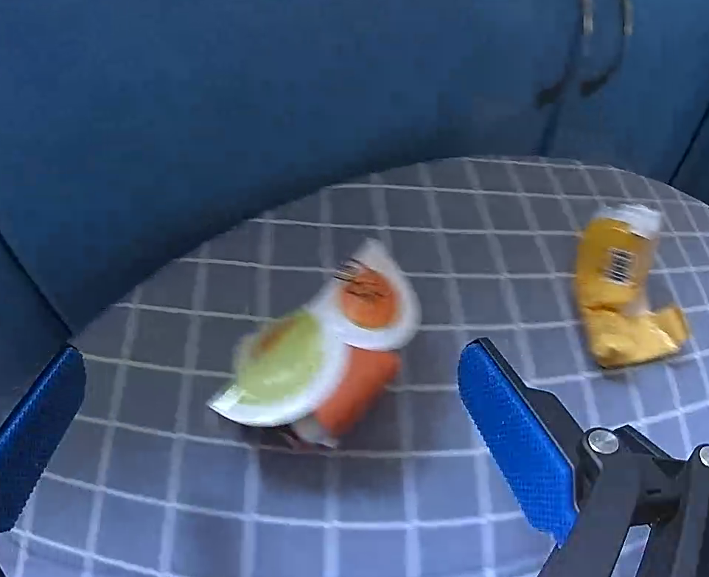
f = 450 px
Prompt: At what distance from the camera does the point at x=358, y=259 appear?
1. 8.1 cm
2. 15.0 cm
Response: 2

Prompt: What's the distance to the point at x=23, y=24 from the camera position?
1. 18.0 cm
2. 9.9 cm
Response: 2

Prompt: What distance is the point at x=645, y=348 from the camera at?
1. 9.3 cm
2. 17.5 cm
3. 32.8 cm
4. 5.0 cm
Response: 2

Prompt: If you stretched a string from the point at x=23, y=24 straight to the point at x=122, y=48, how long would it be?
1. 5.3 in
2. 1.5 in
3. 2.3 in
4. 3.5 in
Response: 2

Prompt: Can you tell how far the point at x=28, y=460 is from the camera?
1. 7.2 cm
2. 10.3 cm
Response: 1

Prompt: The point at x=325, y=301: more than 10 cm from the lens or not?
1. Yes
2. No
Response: 1

